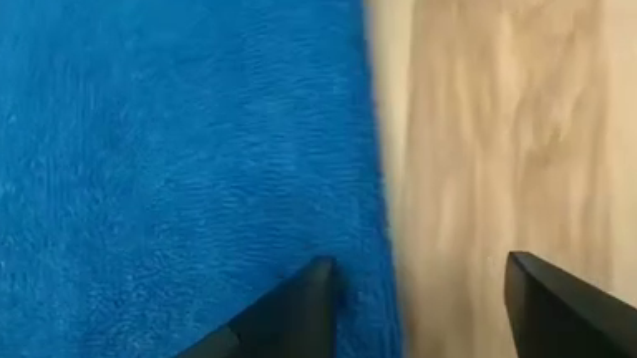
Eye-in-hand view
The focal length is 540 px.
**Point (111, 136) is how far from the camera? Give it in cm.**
14.3 centimeters

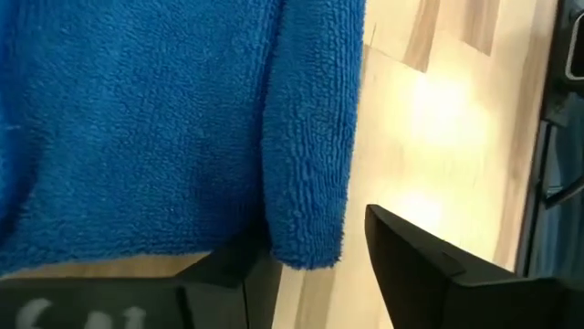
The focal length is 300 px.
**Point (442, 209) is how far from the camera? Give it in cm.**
15.5 centimeters

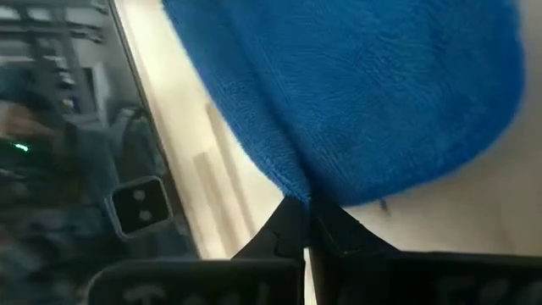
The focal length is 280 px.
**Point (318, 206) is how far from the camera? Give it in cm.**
8.8 centimeters

